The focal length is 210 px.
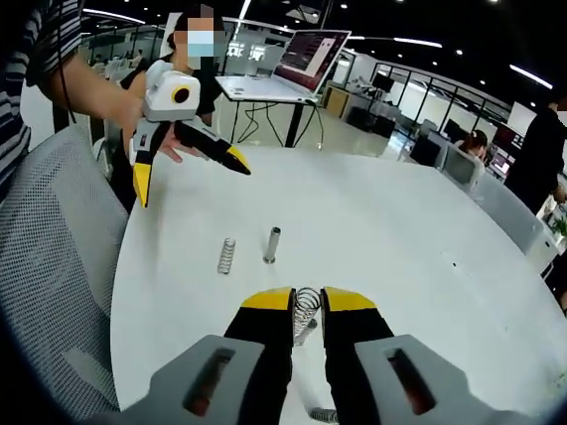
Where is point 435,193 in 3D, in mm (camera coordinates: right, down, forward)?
(637, -77, 717)

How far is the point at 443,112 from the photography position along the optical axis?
142.38 inches

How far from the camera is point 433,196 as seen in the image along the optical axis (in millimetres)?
679

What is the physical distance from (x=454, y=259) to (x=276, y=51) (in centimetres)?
549.6

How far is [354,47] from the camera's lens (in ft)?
14.254

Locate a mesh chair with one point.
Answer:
(33, 254)

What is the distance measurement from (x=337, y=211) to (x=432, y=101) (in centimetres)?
565.1

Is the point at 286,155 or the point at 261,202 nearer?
the point at 261,202

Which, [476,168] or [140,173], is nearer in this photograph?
[140,173]

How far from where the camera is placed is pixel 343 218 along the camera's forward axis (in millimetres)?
415

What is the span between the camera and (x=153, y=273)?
0.220 m

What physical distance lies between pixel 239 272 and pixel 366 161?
704mm

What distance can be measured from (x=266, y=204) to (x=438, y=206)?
63.8 cm

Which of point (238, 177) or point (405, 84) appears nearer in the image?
point (238, 177)

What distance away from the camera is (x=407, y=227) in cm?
45.0

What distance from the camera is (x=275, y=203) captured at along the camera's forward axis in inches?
15.93

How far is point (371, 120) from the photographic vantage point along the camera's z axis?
165.91 inches

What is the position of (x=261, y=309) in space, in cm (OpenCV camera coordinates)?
(-1.1, 4.4, 8.9)
